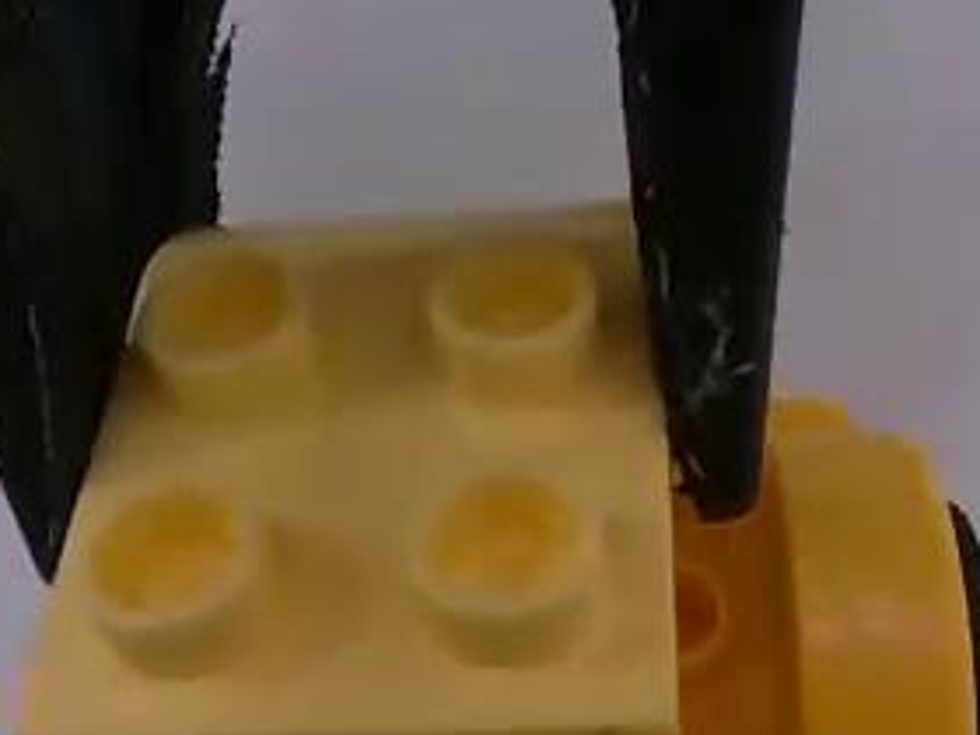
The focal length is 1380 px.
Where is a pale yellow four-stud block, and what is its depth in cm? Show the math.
Position in the image: (327, 586)
Edge pixels: (61, 569), (669, 533)
Span in the image = √((669 − 61)² + (569 − 533)²) = 609 px
Real span ≈ 3.2 cm
Distance = focal length × real span / span in the image = 1380 × 3.2 / 609 = 7.3 cm
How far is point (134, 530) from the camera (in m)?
0.07
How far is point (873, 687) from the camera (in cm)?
8.6
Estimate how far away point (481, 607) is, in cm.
6.6
